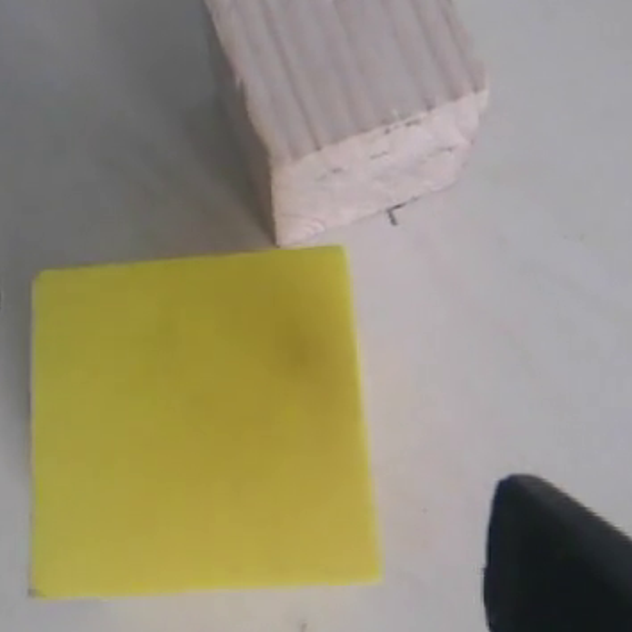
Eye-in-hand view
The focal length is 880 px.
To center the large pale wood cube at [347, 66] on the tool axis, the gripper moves 3cm right and 5cm up.
